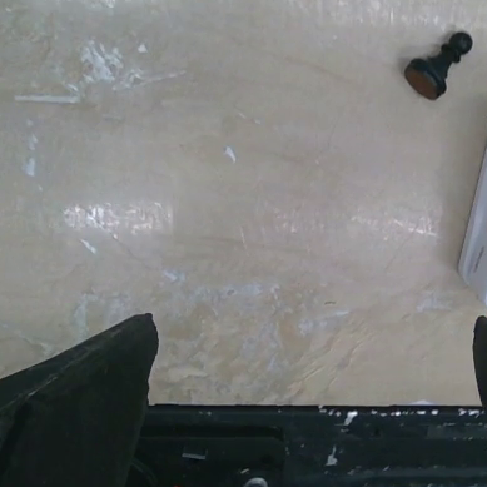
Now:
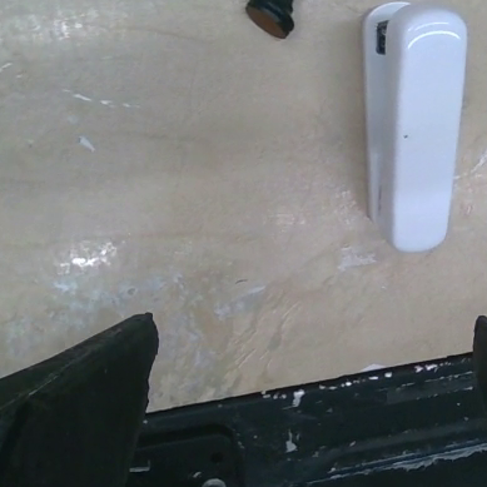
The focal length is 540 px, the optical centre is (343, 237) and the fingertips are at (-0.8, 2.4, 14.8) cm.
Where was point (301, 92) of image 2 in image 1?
[429, 147]
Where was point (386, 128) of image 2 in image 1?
out of view
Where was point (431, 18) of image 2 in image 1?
out of view
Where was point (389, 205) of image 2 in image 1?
out of view
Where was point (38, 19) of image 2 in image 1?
[221, 38]
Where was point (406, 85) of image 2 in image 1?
out of view
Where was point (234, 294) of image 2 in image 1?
[320, 313]
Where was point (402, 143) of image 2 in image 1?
out of view
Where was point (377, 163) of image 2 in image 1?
[481, 223]
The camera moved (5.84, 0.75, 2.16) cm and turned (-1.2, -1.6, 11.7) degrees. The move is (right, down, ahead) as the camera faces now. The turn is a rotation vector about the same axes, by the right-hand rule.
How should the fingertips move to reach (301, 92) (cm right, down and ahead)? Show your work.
Match in image 1: (429, 147)
Lens distortion: small
With the camera's turn undone = (429, 147) rotated by (1.2, 1.6, -11.7) degrees = (423, 118)
Shift in x = 423 - 301 = 122 px
Pixels from centre = 423 - 343 = 80 px
Depth = (focal length · move right - pixels from centre · move ahead) / shift = (540 · 5.84 - 80 · 2.16) / 122 = (3153.6 - 172.8) / 122 = 2980.8 / 122 = 24.4 cm
Right of the camera = (x - centre x) · depth / focal length = (301 - 343) · 24.4 / 540 = -1.9 cm
Down from the camera = (y - centre y) · depth / focal length = (92 - 237) · 24.4 / 540 = -6.6 cm
From the fingertips = (right, down, depth) - fingertips = (-1.9, -6.6, 24.4) - (-0.8, 2.4, 14.8) = (-1.1, -9.0, 9.6) cm
Would the fingertips close on that exact spot? no
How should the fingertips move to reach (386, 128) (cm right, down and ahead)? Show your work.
Match in image 1: out of view, so can't triangulate
Depth ≈ 22.3 cm
Right of the camera = (x - centre x) · depth / focal length = (386 - 343) · 22.3 / 540 = 1.8 cm
Down from the camera = (y - centre y) · depth / focal length = (128 - 237) · 22.3 / 540 = -4.5 cm
From the fingertips = (right, down, depth) - fingertips = (1.8, -4.5, 22.3) - (-0.8, 2.4, 14.8) = (2.6, -6.9, 7.5) cm
Would the fingertips close on that exact spot? no
